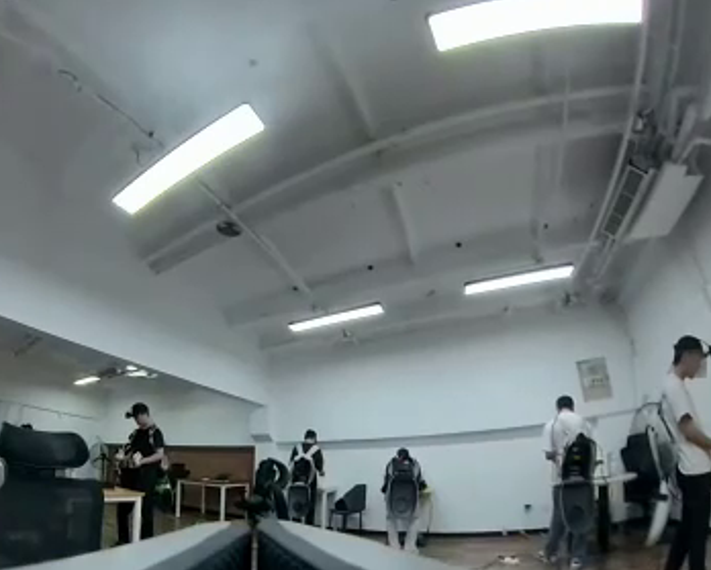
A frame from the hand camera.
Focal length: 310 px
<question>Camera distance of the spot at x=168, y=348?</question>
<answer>Roughly 320.1 centimeters.</answer>
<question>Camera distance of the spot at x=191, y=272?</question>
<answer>Approximately 372.9 centimeters.</answer>
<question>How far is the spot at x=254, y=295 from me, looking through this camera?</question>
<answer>Depth: 435.0 centimeters.</answer>
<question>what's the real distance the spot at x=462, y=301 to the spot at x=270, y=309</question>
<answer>271.8 centimeters</answer>
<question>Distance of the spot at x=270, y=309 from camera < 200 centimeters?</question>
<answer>Nope</answer>
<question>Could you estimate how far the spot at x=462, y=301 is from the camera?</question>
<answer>It's roughly 453.6 centimeters from the lens.</answer>
